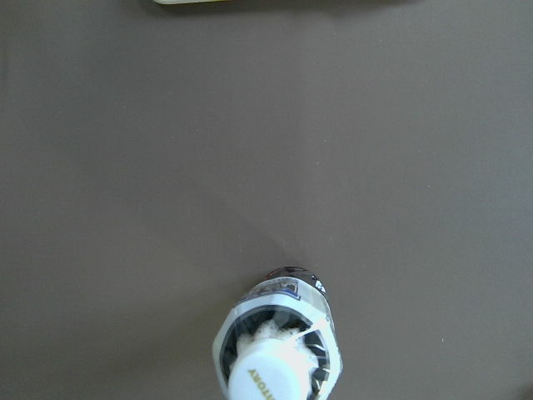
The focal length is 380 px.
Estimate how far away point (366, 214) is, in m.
0.356
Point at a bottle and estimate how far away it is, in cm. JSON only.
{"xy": [275, 345], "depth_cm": 16.7}
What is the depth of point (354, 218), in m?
0.357
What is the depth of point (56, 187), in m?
0.394
